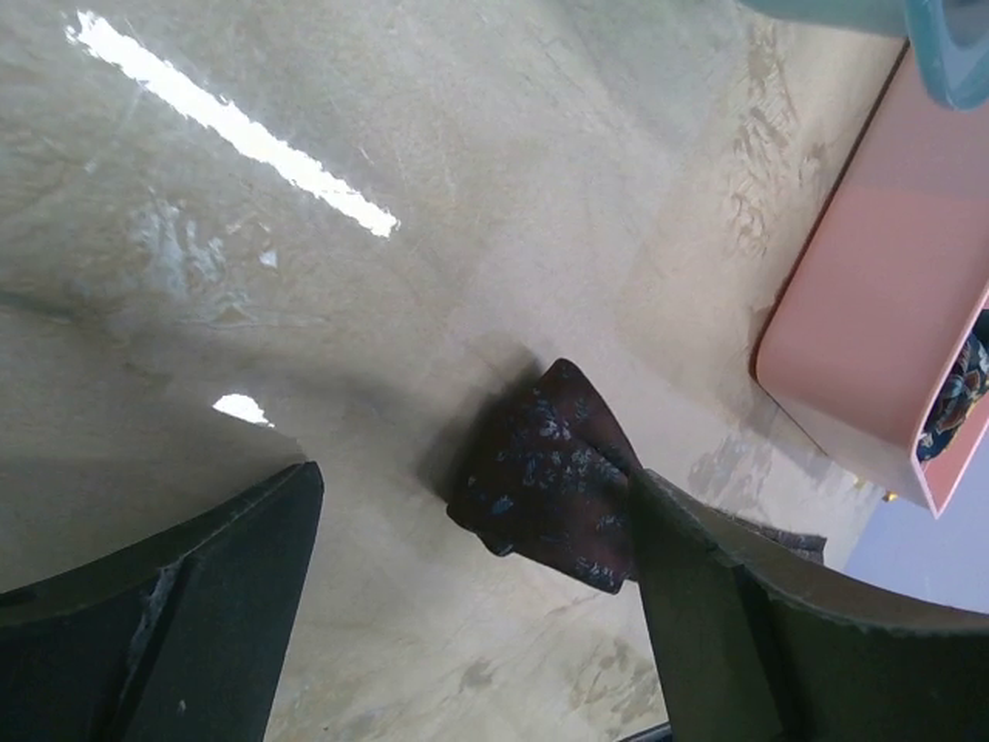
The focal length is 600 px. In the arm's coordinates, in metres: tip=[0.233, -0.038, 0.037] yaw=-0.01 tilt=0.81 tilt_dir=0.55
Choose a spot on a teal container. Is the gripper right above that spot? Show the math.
Teal container: pixel (946, 30)
Spot straight below the gripper: (401, 427)
Offset right in the image: about 0.090 m
Offset up in the image: about 0.099 m
Image right, in the arm's axes = (cos(yaw), sin(yaw)) = (cos(-0.01), sin(-0.01)) = (1.000, -0.010)
Image up, in the arm's axes = (-sin(yaw), cos(yaw)) = (0.010, 1.000)
Move = offset right * image right + offset up * image up = 0.090 * (1.000, -0.010) + 0.099 * (0.010, 1.000) = (0.091, 0.098) m
New position = tip + move = (0.233, -0.038) + (0.091, 0.098) = (0.324, 0.060) m
Distance to move = sqrt(0.091^2 + 0.098^2) = 0.134 m
Lined up (within 0.02 m)? 0.134 >= 0.02, so no
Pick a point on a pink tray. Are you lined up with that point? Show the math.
Pink tray: pixel (887, 292)
Spot straight below the gripper: (401, 427)
Offset right in the image: about 0.237 m
Offset up in the image: about 0.002 m
Image right, in the arm's axes = (cos(yaw), sin(yaw)) = (cos(-0.01), sin(-0.01)) = (1.000, -0.010)
Image up, in the arm's axes = (-sin(yaw), cos(yaw)) = (0.010, 1.000)
Move = offset right * image right + offset up * image up = 0.237 * (1.000, -0.010) + 0.002 * (0.010, 1.000) = (0.237, 0.000) m
New position = tip + move = (0.233, -0.038) + (0.237, 0.000) = (0.470, -0.038) m
Distance to move = sqrt(0.237^2 + 0.000^2) = 0.237 m
Lined up (within 0.02 m)? 0.237 >= 0.02, so no
